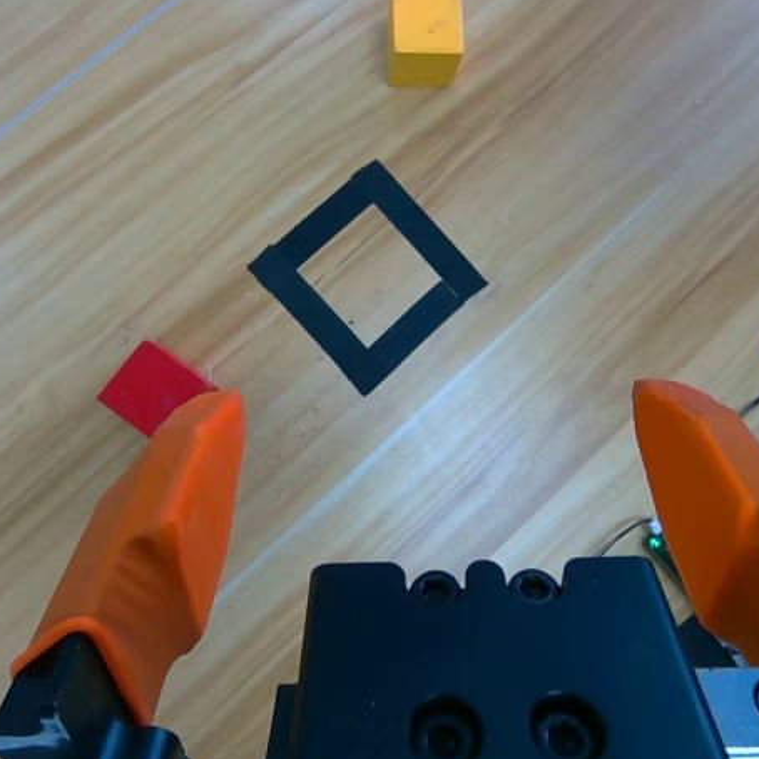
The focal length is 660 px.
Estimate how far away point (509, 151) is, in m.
0.408
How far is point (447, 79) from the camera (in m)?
0.399
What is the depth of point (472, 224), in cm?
40.2
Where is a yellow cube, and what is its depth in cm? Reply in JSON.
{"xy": [425, 12], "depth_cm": 37.0}
